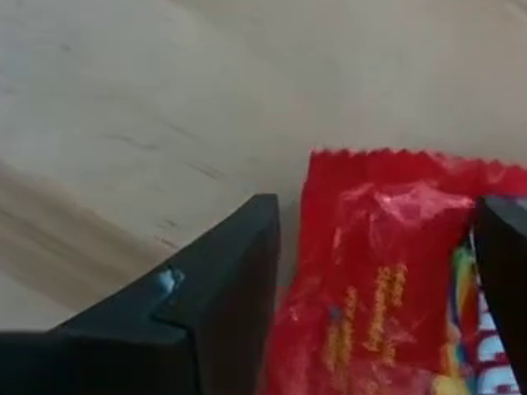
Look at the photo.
For a student exercise: find the displacement, in the gripper frame, from the fingertips to the red wrapper. Reply in plain English. Answer: From the current fingertip position, the red wrapper is reached by moving 1 cm to the left, 2 cm down and 1 cm back.
